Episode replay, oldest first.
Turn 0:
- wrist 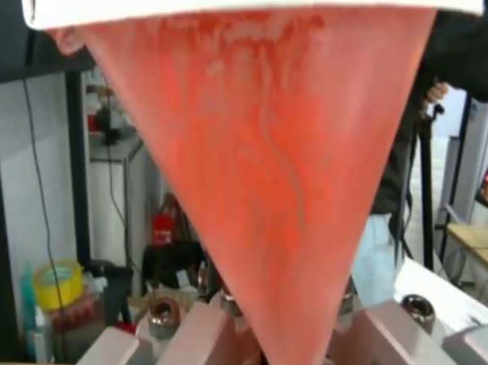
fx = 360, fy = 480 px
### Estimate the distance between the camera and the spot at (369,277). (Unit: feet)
3.1 ft

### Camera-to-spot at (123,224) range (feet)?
5.9 ft

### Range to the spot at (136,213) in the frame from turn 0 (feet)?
6.6 ft

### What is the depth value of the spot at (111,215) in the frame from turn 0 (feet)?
5.7 ft

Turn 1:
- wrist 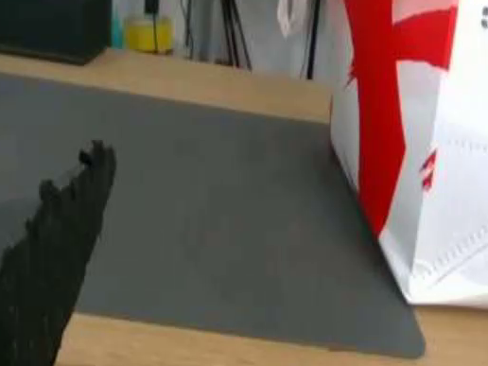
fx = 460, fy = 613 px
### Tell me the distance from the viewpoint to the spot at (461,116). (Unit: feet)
1.1 ft

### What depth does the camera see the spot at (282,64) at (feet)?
10.2 ft

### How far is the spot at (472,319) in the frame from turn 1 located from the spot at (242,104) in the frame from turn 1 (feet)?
1.4 ft

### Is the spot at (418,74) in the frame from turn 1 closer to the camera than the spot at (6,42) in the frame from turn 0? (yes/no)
yes

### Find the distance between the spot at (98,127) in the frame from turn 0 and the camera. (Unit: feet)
6.2 ft

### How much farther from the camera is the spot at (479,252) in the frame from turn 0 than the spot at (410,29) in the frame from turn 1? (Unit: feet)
3.3 ft

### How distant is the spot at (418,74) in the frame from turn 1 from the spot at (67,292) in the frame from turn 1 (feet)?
0.9 ft

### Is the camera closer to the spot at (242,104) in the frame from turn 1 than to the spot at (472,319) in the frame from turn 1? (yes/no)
no

